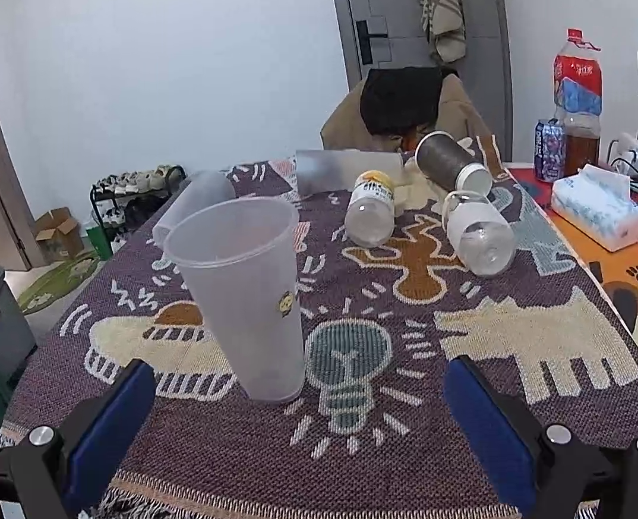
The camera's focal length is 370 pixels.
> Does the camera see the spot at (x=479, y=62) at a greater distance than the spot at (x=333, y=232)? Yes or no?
yes
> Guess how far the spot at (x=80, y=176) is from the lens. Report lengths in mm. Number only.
2166
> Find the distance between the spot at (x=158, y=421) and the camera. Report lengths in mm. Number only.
280
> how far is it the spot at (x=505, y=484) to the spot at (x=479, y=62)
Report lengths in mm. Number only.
2054
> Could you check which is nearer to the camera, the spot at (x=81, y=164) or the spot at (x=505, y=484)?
spot at (x=505, y=484)
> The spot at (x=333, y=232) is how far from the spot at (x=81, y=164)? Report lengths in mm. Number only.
2403
